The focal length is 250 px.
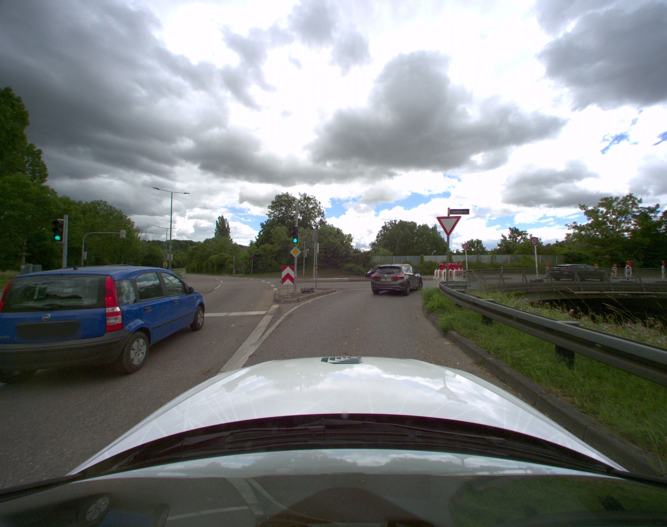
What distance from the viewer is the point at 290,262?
33.3 metres

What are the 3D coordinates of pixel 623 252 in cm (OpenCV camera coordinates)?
(3714, -129, 3243)

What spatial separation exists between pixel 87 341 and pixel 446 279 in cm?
1089

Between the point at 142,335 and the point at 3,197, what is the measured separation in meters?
30.3

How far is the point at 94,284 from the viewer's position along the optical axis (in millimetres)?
3385

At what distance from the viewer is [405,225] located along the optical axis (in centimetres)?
5818

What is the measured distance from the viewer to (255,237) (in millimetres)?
45466

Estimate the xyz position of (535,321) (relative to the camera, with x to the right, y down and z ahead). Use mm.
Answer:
(2735, 811, 3464)

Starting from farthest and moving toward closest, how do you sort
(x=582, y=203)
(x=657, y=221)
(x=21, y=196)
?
(x=582, y=203) > (x=657, y=221) > (x=21, y=196)

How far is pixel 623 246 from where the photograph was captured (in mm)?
32836

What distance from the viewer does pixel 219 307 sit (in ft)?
29.3

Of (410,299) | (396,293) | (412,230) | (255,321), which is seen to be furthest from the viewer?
(412,230)

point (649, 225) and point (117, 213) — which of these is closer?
point (649, 225)

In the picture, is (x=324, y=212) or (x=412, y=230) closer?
(x=324, y=212)

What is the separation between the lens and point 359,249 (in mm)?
34678

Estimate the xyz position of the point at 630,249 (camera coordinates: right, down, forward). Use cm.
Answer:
(3950, -166, 3374)

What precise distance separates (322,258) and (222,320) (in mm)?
25311

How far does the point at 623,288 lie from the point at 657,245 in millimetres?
26426

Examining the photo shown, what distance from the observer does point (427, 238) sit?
179 feet

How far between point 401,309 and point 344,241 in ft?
87.3

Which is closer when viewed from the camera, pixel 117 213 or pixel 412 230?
pixel 117 213

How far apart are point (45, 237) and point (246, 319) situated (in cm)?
7183

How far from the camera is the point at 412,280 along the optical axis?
13.1 meters
